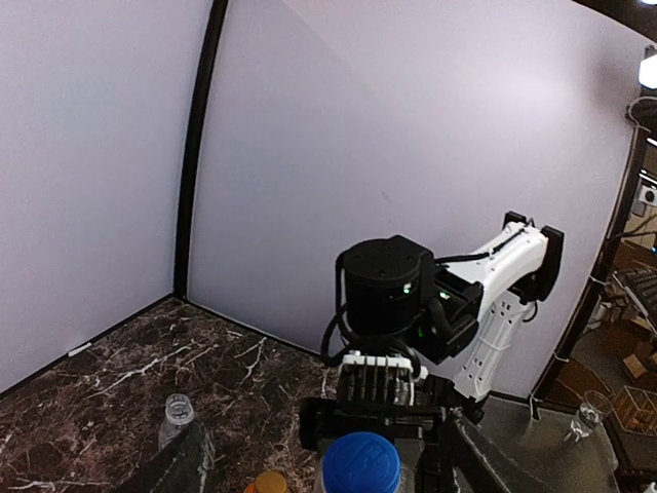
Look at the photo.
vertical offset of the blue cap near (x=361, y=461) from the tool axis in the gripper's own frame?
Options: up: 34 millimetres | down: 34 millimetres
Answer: down: 34 millimetres
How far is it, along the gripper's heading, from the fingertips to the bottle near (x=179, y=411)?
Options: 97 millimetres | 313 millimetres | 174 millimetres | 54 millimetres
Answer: 174 millimetres
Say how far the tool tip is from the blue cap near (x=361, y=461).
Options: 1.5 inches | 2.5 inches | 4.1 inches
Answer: 1.5 inches
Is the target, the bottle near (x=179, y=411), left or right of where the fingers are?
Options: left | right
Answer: left
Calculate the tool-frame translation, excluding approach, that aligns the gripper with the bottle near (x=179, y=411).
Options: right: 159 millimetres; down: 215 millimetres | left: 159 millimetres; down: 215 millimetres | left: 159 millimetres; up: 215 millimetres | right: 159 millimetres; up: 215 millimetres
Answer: left: 159 millimetres; down: 215 millimetres
